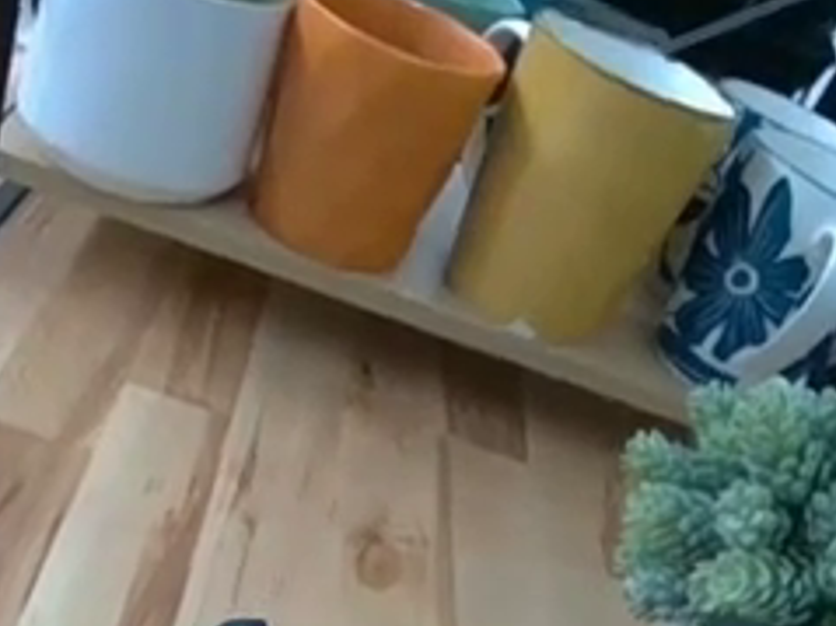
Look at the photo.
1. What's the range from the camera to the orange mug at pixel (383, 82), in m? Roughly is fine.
0.43 m
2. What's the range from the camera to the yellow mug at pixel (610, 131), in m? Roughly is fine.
0.44 m
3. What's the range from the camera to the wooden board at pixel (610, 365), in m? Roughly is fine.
0.52 m
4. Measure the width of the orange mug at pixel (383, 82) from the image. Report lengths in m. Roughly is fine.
0.08 m
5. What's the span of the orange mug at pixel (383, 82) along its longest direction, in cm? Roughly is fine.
12 cm
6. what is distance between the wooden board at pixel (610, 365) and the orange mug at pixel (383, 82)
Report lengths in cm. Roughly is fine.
17 cm
